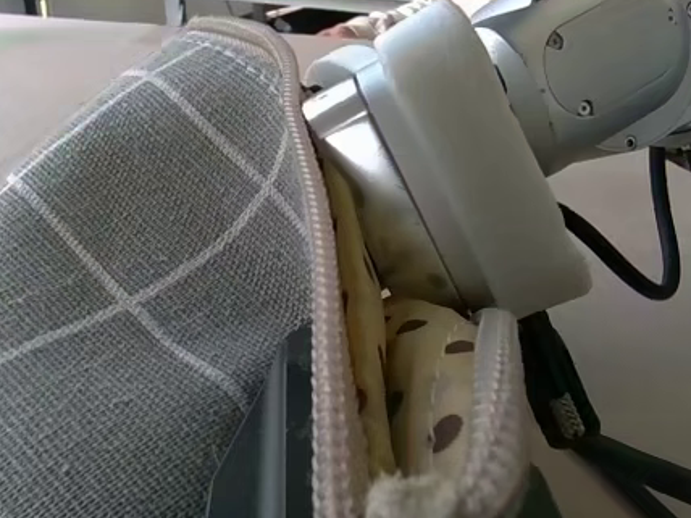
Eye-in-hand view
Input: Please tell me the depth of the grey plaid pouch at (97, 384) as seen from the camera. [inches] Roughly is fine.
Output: 3
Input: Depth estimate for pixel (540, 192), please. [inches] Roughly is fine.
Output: 4
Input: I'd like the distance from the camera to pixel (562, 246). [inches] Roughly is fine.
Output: 4
